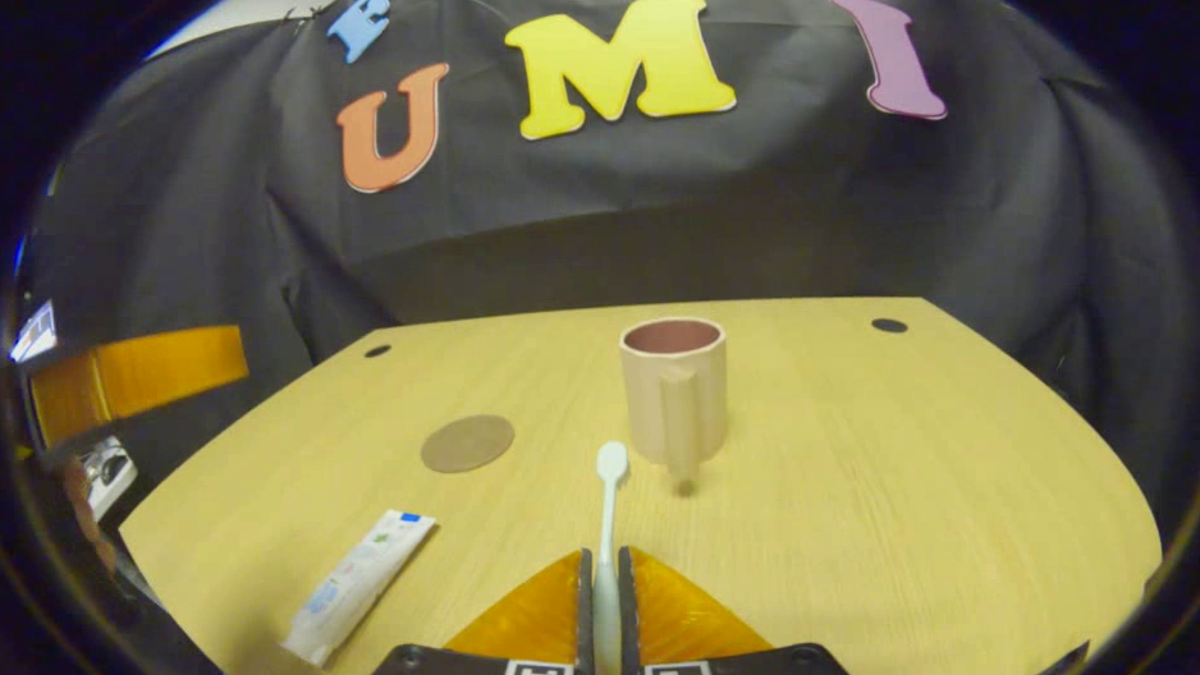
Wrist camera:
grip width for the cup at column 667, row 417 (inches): 2.6
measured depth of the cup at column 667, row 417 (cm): 23.5
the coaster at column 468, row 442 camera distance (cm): 34.8
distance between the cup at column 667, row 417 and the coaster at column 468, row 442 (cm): 20.0
